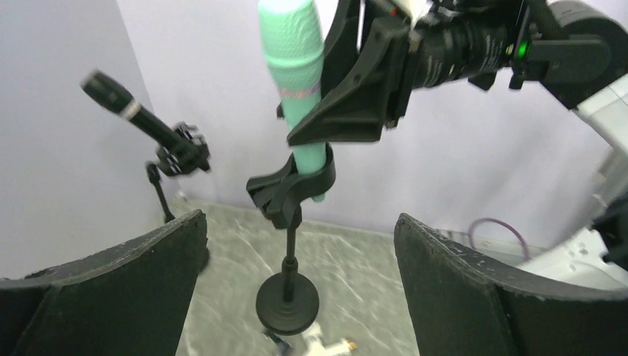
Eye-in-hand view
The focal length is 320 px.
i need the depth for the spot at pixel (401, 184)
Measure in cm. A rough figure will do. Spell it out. seventy-five centimetres
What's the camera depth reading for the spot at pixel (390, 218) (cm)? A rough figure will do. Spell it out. eighty-two centimetres
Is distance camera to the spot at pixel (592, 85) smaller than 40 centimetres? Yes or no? yes
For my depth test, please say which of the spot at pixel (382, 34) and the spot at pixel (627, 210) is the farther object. the spot at pixel (627, 210)
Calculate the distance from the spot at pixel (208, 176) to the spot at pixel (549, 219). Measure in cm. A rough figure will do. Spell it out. eighty-four centimetres
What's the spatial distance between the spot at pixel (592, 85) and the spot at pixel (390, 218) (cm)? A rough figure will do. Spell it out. fifty-nine centimetres
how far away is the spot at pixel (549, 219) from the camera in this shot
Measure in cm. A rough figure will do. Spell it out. seventy-one centimetres
